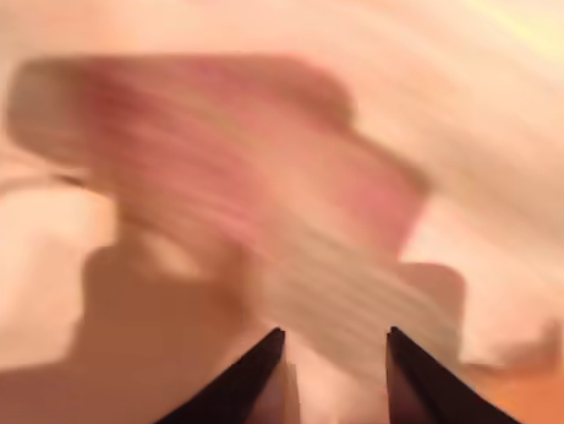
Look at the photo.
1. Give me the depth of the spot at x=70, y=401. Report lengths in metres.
0.171 m
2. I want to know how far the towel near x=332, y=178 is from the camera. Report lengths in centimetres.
18.7 cm
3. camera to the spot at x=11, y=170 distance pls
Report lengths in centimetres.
18.1 cm
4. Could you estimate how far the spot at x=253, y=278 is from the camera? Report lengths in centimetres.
17.9 cm
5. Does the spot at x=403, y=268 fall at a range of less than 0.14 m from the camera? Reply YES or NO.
NO
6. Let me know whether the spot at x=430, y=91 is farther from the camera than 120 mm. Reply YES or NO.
YES
